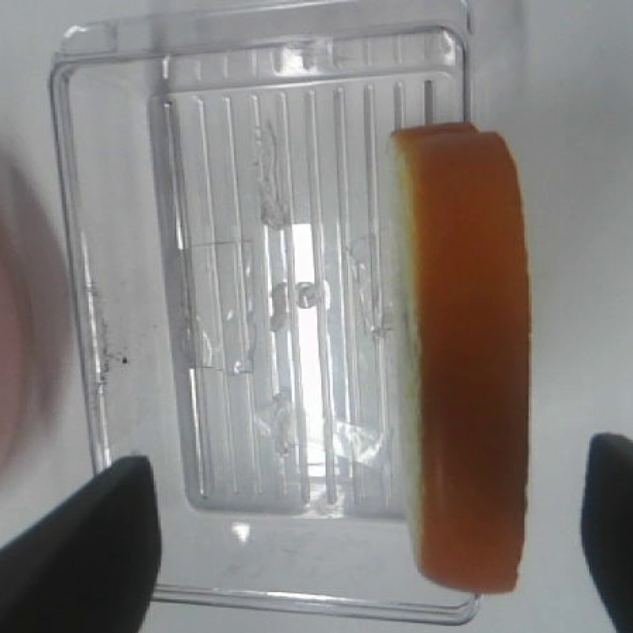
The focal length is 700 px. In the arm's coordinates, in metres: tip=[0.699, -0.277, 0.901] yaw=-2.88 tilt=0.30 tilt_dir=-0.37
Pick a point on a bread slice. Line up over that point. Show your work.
Bread slice: at (463, 354)
Spot straight below the gripper: (443, 325)
Error right in the image ≈ 0.016 m
Error up in the image ≈ 0.025 m, ignoring height (the point only appears below the landing spot because of the viewpoint)
Image right, in the arm's axes = (cos(yaw), sin(yaw)) = (cos(-2.88), sin(-2.88)) = (-0.966, -0.259)
Image up, in the arm's axes = (-sin(yaw), cos(yaw)) = (0.259, -0.966)
Move = error right × image right + error up × image up = 0.016 × (-0.966, -0.259) + 0.025 × (0.259, -0.966) = (-0.009, -0.028) m
New position = tip + move = (0.699, -0.277) + (-0.009, -0.028) = (0.690, -0.305) m
Length of the move = √((-0.009)² + (-0.028)²) = 0.029 m
Lined up before moving (within 0.02 m)? 0.029 ≥ 0.02, so no
